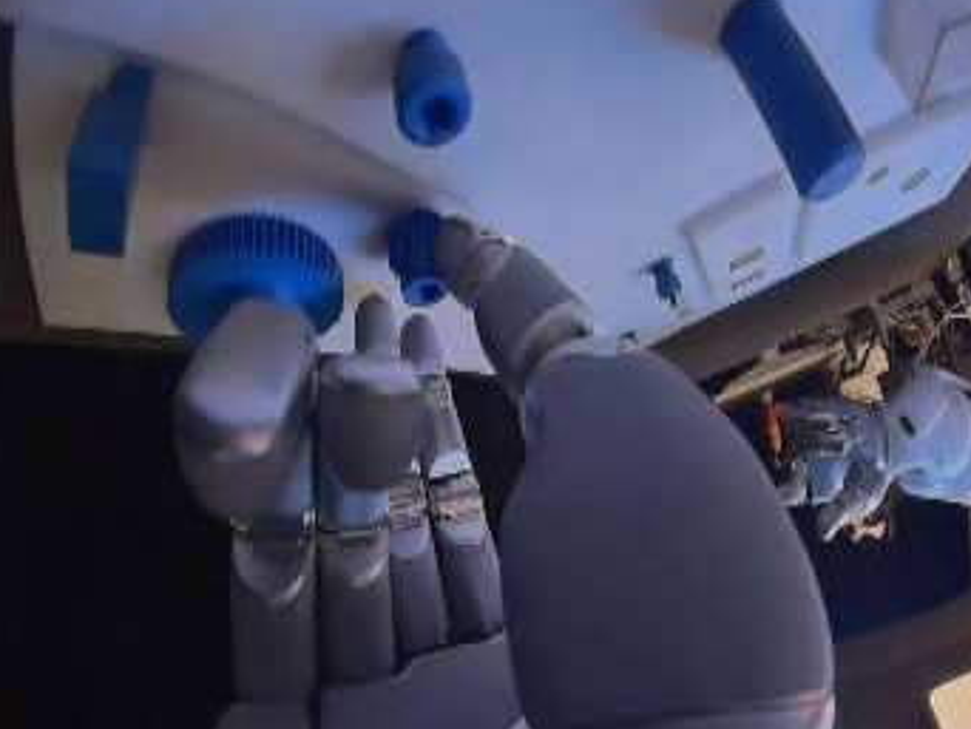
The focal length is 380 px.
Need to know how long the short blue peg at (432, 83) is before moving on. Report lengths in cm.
Somewhere around 1.8 centimetres.
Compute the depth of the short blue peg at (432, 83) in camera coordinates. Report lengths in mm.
50 millimetres, roughly.
